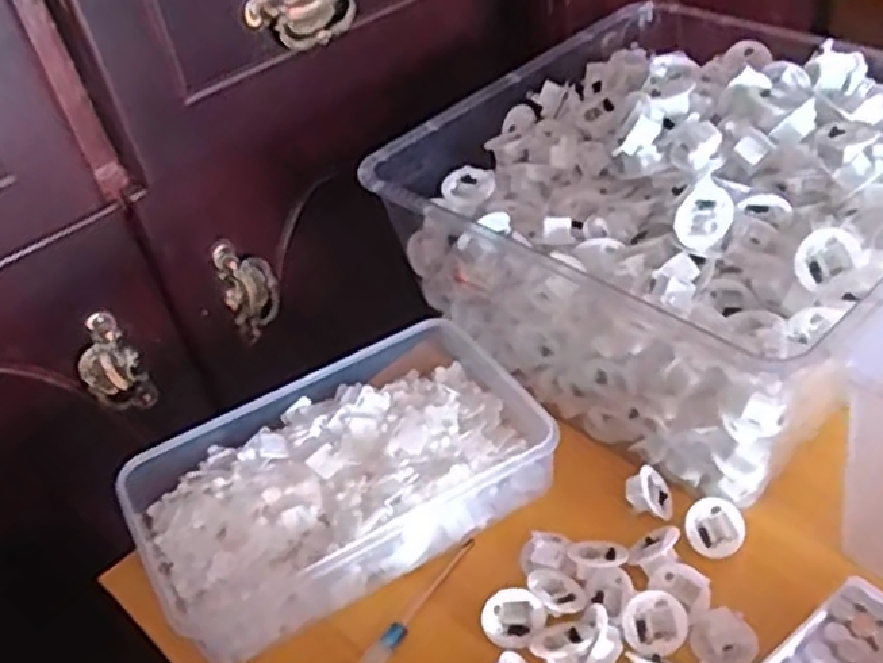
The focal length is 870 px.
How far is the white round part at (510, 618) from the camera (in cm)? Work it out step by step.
Endpoints: (480, 618), (547, 618)
Real size: about 3.6 cm
Size in pixels = 547 - 480 = 67 px
Depth = focal length * real size / size in pixels = 870 * 3.6 / 67 = 46.7 cm
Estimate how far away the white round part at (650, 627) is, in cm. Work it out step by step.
Endpoints: (619, 622), (689, 622)
Real size: about 3.7 cm
Size in pixels = 689 - 619 = 70 px
Depth = focal length * real size / size in pixels = 870 * 3.7 / 70 = 46.0 cm
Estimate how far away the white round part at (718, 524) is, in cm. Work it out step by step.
Endpoints: (714, 496), (714, 560)
Real size: about 3.6 cm
Size in pixels = 560 - 496 = 64 px
Depth = focal length * real size / size in pixels = 870 * 3.6 / 64 = 48.9 cm
